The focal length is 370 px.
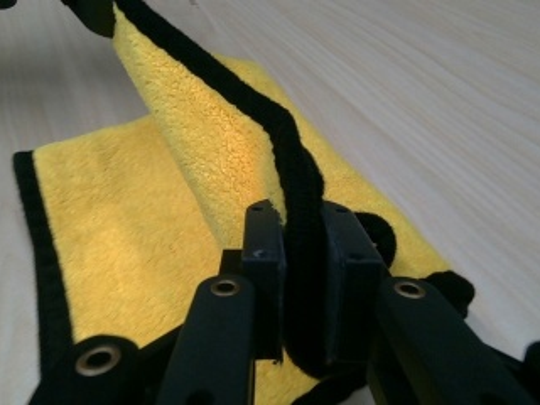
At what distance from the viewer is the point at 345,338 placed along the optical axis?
74 mm

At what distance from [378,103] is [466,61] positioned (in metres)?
0.080

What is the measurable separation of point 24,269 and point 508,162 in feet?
0.866

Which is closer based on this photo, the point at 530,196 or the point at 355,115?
the point at 530,196

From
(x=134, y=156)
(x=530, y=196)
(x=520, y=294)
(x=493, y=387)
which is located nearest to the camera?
(x=493, y=387)

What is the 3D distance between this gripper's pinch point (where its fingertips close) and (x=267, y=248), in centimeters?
3.7

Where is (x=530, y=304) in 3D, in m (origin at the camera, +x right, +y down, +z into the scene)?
(0.111, 0.043, 0.158)

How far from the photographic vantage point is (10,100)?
0.271 meters

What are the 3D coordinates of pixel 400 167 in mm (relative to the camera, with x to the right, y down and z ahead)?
(73, -19, 207)

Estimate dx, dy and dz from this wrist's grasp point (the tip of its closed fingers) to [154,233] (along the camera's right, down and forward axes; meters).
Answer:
(-0.065, 0.010, 0.073)

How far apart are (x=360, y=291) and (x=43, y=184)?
0.205 m

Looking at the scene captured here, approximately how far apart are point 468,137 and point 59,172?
0.794 ft

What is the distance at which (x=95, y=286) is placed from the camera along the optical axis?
0.171m

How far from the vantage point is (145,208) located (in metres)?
0.197

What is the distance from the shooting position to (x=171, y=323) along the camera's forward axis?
155 mm

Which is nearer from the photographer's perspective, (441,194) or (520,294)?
(520,294)

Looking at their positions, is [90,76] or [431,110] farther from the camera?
[90,76]

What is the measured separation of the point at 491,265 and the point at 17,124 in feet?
1.000

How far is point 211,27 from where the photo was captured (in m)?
0.311

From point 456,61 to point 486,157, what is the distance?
0.094 m

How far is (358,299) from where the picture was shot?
7.2 centimetres

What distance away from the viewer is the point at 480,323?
0.506ft

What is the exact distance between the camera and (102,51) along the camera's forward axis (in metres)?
0.303

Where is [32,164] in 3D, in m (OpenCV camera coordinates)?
(-0.145, -0.023, 0.219)

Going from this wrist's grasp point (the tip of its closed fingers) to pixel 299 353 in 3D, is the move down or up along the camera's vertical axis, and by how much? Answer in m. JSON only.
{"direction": "down", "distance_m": 0.028}

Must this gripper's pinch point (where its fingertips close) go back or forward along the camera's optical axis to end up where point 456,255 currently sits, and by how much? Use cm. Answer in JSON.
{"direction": "forward", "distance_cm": 6.1}

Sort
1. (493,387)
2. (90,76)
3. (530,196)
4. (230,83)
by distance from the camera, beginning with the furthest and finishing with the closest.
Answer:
(90,76), (530,196), (230,83), (493,387)
